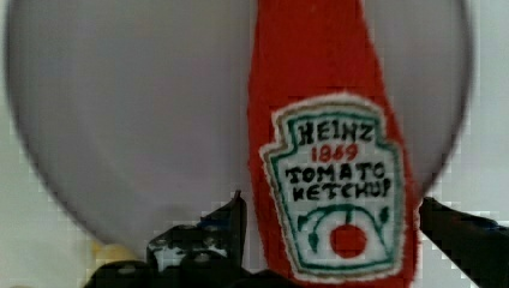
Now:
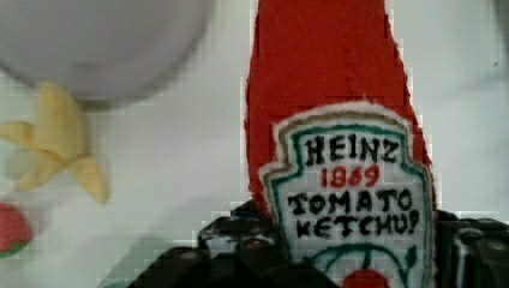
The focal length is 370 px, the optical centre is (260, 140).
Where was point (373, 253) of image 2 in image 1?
moved
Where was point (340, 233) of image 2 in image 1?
moved
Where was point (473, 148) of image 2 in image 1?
out of view
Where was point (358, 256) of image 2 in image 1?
moved
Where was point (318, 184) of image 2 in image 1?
moved
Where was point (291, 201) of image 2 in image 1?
moved
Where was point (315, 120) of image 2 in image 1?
moved
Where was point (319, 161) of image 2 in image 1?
moved
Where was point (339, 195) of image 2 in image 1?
moved
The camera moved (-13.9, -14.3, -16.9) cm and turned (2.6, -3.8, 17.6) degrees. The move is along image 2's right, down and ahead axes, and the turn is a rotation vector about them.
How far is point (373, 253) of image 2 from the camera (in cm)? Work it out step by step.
Match in image 1: it moved, so can't triangulate
Estimated depth ≈ 12.7 cm
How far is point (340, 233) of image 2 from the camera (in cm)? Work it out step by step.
Match in image 1: it moved, so can't triangulate
Estimated depth ≈ 12.7 cm
